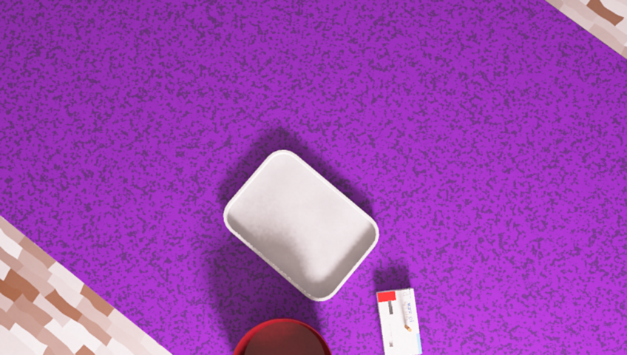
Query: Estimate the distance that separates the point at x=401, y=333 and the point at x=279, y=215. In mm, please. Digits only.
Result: 247
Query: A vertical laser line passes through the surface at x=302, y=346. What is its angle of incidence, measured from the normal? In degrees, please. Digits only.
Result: 0
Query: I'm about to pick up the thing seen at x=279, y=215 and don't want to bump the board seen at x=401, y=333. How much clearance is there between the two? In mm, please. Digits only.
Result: 46
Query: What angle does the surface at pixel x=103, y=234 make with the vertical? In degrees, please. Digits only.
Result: 90
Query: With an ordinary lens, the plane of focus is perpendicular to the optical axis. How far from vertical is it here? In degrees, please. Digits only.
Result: 84
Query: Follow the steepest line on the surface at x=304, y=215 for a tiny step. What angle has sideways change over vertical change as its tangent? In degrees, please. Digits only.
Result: 90
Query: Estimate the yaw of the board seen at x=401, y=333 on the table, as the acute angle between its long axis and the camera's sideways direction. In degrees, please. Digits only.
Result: 83
